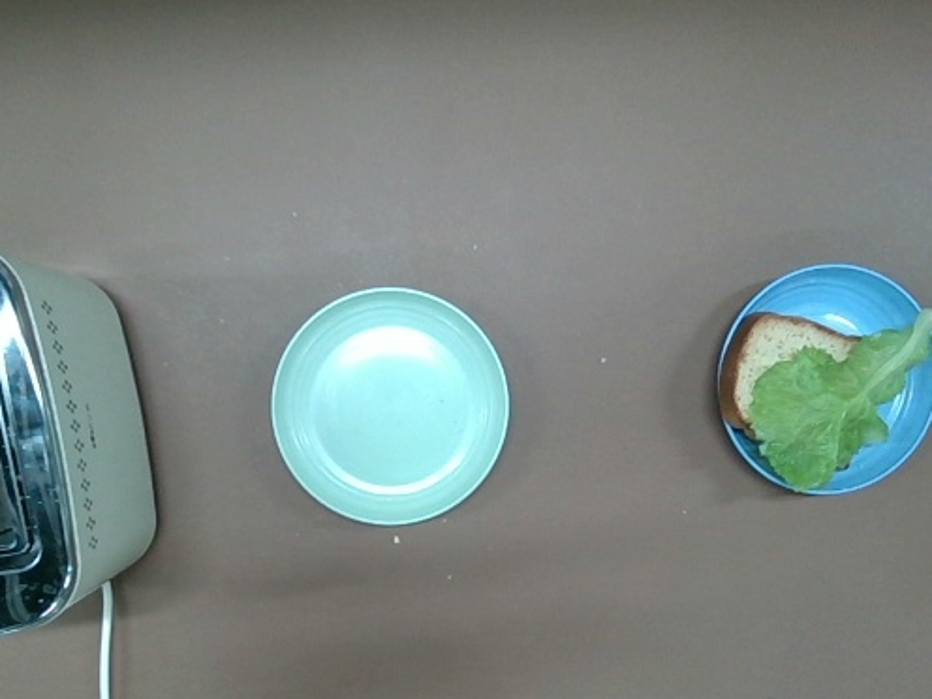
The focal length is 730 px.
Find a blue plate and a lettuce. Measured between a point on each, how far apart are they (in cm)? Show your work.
Blue plate: pixel (852, 299), depth ≈ 63.3 cm
Lettuce: pixel (814, 408), depth ≈ 59.2 cm
Difference across the image ≈ 11.2 cm
Depth difference = 63.3 − 59.2 = 4.1 cm
Straight-line distance = √(difference across the image² + depth difference²) = √(11.2² + 4.1²) = 11.9 cm
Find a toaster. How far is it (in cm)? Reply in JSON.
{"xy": [4, 356], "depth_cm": 43.9}
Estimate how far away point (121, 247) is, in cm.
61.2
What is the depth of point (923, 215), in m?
0.636
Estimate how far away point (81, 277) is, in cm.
61.3
